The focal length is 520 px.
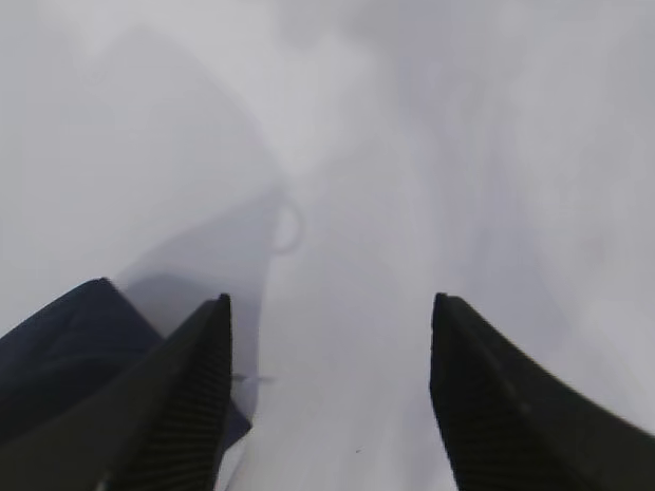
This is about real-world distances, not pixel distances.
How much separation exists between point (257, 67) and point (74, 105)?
0.396 feet

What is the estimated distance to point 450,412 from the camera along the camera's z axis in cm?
10.7

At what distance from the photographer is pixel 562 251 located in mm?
291

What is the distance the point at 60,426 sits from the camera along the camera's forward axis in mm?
73

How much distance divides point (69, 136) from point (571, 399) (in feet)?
1.103

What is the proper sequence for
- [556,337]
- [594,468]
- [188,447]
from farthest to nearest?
[556,337] > [188,447] > [594,468]

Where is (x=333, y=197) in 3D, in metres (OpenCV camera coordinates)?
(0.003, -0.028, 0.309)

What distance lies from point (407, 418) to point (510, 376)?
0.738 feet

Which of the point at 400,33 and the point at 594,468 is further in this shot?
the point at 400,33

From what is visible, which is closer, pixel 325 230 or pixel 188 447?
pixel 188 447

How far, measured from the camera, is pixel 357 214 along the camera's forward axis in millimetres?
306

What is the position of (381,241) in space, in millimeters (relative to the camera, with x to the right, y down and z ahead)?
(32, -3, 304)

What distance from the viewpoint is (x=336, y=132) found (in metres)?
0.311

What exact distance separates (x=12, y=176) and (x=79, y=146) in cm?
4.8

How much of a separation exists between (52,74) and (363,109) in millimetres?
204

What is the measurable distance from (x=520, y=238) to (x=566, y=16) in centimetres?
13.3

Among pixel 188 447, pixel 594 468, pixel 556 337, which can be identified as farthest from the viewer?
pixel 556 337

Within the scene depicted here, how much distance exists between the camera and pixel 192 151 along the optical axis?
321 millimetres

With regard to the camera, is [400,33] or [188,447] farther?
[400,33]

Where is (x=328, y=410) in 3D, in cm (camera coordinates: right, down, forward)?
(0.0, 9.4, 30.1)

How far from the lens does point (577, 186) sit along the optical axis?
29.2cm

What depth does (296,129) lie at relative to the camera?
31.4 centimetres

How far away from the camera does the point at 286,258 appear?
0.310m
